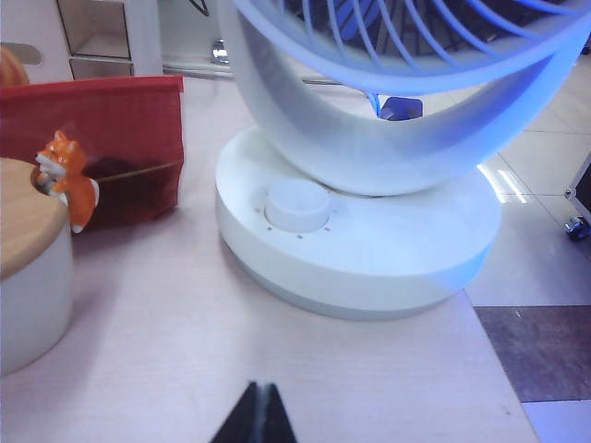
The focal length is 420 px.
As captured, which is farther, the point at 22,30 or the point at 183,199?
the point at 22,30

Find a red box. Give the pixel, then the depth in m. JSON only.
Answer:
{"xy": [112, 138], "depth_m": 0.279}

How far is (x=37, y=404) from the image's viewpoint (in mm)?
205

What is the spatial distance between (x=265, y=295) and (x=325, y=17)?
16.9 cm

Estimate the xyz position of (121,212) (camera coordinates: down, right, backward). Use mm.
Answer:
(-7, -129, -298)

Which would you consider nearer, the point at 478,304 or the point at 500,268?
the point at 478,304

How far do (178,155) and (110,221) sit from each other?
0.067 meters

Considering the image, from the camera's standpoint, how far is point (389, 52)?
6.50 inches

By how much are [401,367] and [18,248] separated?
20.0 cm

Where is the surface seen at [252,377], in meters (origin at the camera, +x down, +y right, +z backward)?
(0.084, -0.027, -0.227)

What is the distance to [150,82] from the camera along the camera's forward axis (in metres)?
0.272

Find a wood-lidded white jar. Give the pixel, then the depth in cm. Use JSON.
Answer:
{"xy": [32, 263], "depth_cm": 18.3}

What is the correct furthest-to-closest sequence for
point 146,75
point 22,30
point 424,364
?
point 146,75 > point 22,30 > point 424,364

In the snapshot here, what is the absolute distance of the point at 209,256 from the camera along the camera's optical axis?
0.294m

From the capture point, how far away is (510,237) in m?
1.577

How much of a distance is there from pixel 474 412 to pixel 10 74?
389mm

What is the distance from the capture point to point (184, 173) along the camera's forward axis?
369mm

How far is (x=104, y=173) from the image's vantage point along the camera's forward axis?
288mm

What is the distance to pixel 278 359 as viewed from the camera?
0.776 feet
